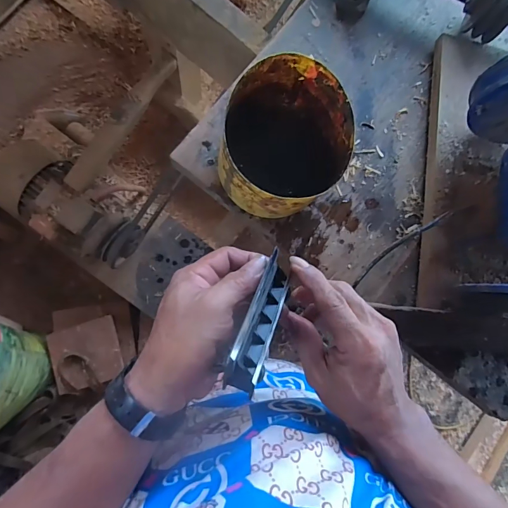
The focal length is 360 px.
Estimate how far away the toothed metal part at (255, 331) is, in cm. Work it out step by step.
Endpoints: (278, 249), (232, 386)
Actual span ≈ 10.7 cm
Apparent span = √((278 − 232)² + (386 − 249)²) = 145 px
Distance from the camera = focal length × actual span / apparent span = 360 × 10.7 / 145 = 26.6 cm
